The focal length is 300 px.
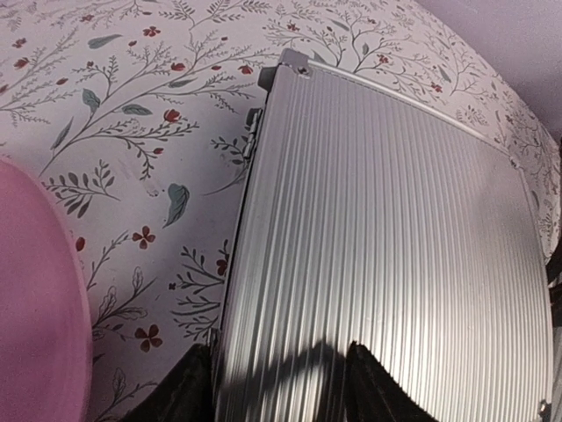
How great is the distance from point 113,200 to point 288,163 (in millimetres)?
107

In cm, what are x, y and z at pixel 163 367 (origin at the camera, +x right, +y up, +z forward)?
(-5.8, -8.1, 12.9)

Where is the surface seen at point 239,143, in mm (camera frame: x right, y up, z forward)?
(-26, 42, 195)

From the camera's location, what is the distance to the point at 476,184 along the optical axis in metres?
0.158

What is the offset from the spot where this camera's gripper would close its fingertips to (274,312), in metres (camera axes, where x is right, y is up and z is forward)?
(-0.002, 0.017, 0.002)

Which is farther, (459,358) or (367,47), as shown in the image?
(367,47)

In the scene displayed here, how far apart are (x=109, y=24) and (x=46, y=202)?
202 mm

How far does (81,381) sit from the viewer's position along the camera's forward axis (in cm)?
9.9

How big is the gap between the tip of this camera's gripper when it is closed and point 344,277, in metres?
0.038

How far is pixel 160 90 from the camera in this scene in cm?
19.8

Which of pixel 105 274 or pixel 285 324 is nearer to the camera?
pixel 285 324

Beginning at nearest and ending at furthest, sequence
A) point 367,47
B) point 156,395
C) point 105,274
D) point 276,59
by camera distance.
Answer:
point 156,395 < point 105,274 < point 276,59 < point 367,47

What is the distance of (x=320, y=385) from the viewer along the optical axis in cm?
8.9

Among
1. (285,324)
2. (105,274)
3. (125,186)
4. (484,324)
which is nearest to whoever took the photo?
(285,324)

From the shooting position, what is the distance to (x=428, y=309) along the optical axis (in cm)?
11.3

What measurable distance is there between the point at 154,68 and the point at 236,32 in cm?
9.1

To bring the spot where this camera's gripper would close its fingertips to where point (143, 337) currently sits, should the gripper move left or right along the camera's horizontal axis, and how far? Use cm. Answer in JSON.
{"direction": "left", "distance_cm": 6.9}

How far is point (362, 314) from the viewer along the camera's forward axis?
0.105 meters

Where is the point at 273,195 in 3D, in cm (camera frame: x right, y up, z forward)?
(-0.2, 0.4, 11.6)

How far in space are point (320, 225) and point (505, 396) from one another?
0.135m

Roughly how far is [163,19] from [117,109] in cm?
12.2

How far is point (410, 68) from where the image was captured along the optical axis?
303mm

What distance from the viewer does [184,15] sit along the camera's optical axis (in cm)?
24.3

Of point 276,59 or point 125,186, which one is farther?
point 276,59

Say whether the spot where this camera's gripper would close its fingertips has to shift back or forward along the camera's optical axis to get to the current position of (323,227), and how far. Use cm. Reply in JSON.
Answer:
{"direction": "forward", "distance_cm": 2.2}

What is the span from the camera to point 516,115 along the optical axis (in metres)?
0.360

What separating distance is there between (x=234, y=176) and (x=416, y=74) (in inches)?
10.23
